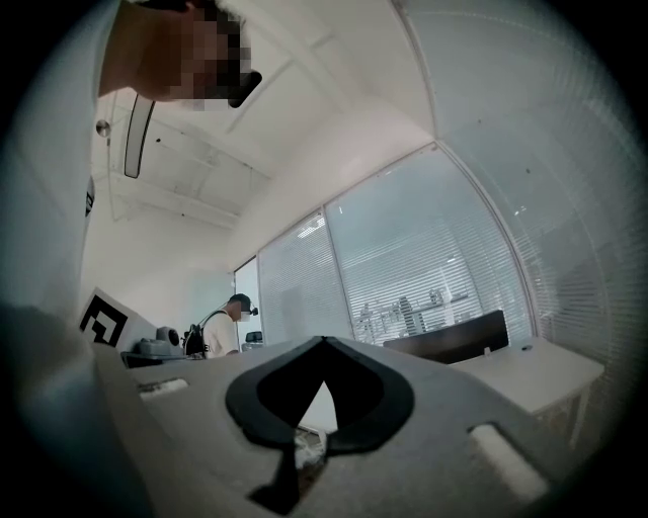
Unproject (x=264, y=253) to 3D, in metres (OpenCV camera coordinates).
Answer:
(-0.831, -0.069, 2.010)

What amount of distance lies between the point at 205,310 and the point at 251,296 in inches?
34.01

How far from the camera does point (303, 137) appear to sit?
1.970 meters

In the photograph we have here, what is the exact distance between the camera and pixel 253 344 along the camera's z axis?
202.1 cm

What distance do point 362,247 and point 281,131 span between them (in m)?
2.109

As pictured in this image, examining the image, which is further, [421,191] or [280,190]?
[280,190]

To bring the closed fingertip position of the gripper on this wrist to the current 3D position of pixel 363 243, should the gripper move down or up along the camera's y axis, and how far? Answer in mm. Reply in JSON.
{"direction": "up", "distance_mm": 172}

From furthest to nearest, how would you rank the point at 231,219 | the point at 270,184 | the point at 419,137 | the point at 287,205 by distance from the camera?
the point at 231,219 > the point at 270,184 > the point at 287,205 > the point at 419,137

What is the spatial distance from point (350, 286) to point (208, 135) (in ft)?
8.749

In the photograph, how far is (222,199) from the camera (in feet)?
7.897

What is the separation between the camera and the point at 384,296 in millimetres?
1009

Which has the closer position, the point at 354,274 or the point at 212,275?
the point at 354,274

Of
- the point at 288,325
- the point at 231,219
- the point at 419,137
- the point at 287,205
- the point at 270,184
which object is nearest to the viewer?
the point at 419,137

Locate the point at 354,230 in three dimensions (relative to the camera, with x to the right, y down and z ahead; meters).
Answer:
(0.243, -0.235, 1.240)

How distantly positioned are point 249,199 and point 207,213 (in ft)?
2.921

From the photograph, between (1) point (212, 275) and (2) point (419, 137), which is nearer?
(2) point (419, 137)

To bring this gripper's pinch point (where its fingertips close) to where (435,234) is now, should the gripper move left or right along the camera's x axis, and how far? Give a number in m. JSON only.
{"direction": "right", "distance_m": 0.725}

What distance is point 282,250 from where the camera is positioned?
5.805ft

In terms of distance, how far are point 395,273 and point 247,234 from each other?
7.794 feet

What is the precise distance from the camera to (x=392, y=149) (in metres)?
1.126

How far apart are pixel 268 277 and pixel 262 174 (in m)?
1.753

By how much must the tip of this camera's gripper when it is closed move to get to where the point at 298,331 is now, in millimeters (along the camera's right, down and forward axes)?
(-265, 675, 1322)

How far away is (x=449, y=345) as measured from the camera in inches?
26.80

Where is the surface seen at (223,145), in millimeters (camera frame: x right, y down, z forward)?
(-1473, -1638, 1659)

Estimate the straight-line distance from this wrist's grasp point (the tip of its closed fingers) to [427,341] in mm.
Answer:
1016

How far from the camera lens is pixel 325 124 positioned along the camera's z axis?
1.748m

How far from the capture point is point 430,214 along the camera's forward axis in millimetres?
897
